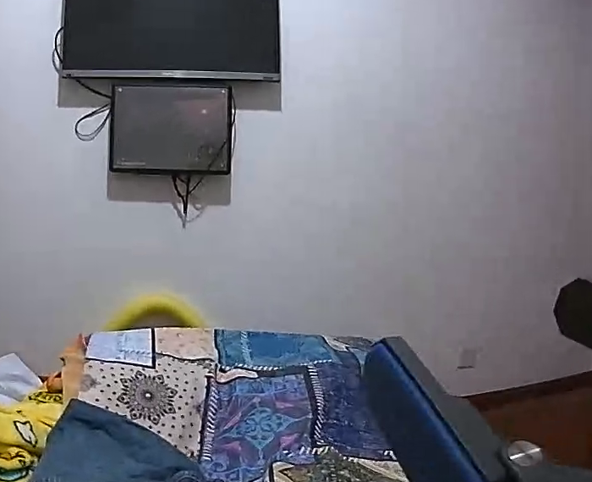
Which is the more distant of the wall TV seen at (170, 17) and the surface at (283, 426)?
wall TV seen at (170, 17)

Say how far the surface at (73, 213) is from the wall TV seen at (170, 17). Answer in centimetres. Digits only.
74.1

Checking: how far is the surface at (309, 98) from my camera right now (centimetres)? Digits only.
178.3

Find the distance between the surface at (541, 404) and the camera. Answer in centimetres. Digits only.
214.9

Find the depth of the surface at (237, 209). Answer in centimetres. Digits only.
177.2

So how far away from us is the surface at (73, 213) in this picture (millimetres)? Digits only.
1635

